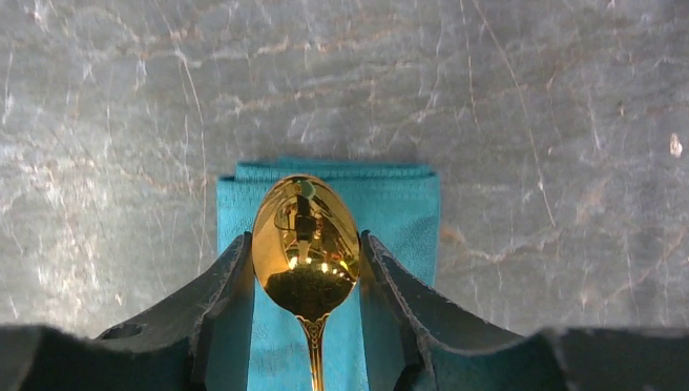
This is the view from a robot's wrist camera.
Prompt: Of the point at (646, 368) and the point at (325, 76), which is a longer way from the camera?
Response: My answer is the point at (325, 76).

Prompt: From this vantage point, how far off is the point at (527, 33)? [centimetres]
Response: Around 21 cm.

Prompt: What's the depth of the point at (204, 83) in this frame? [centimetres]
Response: I'd estimate 19 cm.

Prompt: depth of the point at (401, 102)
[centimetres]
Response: Looks like 20 cm.

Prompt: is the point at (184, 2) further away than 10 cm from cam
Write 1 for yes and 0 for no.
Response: 1

